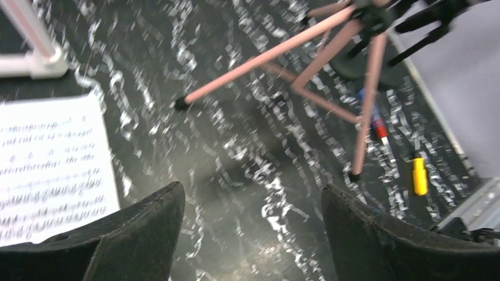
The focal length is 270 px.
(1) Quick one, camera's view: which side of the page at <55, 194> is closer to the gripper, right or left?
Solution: right
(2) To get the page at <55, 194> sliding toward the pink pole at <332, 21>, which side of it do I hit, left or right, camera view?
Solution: left
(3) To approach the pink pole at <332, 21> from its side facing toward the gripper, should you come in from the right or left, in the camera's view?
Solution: left
